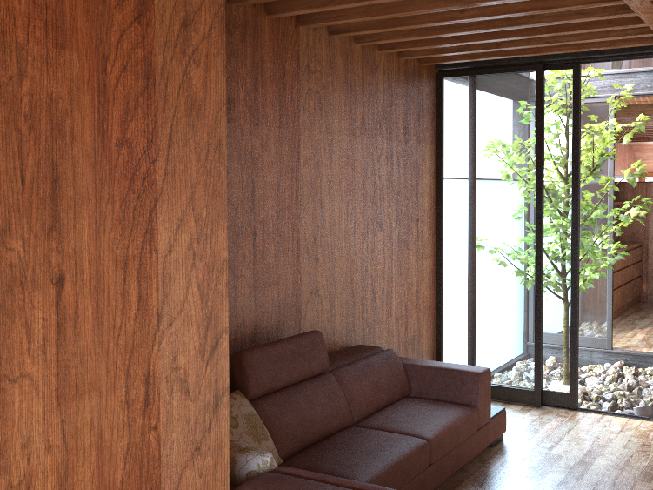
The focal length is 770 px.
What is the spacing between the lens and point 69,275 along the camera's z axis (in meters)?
1.78

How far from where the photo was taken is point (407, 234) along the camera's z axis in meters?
5.06

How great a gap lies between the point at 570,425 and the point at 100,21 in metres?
3.89

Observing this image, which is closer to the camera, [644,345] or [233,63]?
[233,63]

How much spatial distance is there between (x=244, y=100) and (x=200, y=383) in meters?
1.78

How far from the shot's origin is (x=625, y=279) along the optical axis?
29.1 feet

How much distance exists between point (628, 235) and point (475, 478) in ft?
22.6

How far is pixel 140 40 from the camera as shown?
193cm

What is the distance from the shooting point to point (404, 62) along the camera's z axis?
4.94 metres

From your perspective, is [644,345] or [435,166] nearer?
[435,166]

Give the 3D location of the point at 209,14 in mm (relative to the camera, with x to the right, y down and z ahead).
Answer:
(-322, -638, 2138)

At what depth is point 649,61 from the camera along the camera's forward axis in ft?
21.3

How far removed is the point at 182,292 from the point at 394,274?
2945 millimetres

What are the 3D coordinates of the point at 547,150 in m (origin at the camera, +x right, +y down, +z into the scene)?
(1.46, -0.63, 5.02)

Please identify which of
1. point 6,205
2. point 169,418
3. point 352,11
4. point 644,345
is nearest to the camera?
point 6,205

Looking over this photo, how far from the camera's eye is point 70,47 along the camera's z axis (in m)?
1.76

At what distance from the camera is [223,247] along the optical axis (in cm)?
222

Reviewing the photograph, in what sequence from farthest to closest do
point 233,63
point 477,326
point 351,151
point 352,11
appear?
point 477,326 → point 351,151 → point 352,11 → point 233,63

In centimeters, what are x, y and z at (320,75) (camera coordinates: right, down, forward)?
(-3, -91, 412)

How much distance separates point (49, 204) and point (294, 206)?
2.28 meters

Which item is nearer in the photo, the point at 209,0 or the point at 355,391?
the point at 209,0

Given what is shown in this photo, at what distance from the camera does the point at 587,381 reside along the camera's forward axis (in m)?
6.29

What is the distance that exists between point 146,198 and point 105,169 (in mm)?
146
